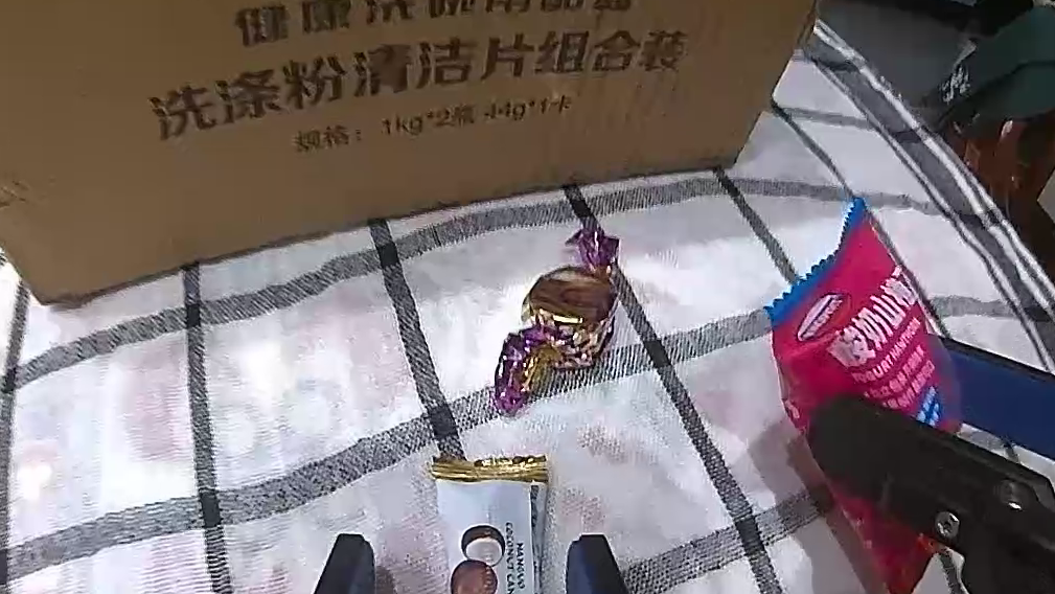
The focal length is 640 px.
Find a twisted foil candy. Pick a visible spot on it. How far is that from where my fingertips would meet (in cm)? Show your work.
Where the fingertips would meet: at (467, 557), depth: about 13.1 cm
Twisted foil candy: at (572, 304), depth: about 15.4 cm
Forward = object depth - fingertip depth = 15.4 - 13.1 = 2.3 cm
Right of the fingertips: about 2.5 cm
Down from the fingertips: about -5.5 cm
Distance = sqrt(forward^2 + right^2 + down^2) = sqrt(2.3^2 + 2.5^2 + (-5.5)^2) = 6.5 cm
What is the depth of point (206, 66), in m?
0.113
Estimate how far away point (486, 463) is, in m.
0.147
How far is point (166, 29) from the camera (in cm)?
10.2
